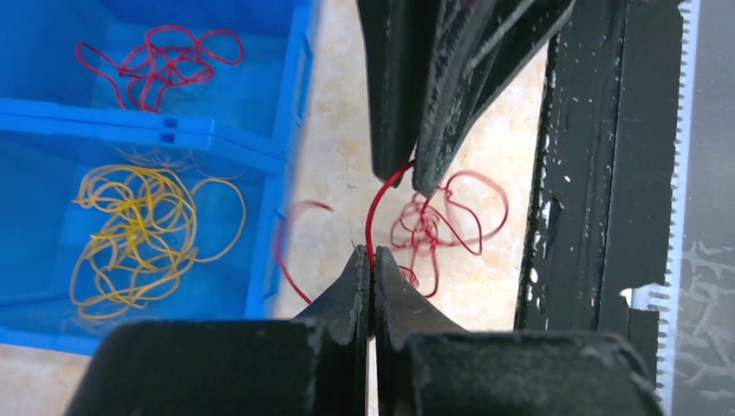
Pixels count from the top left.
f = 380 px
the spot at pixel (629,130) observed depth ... 0.34 meters.
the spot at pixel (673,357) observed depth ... 0.32 meters.
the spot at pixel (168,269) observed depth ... 0.35 meters.
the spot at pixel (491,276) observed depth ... 0.34 meters.
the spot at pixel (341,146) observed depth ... 0.36 meters.
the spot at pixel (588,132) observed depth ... 0.35 meters.
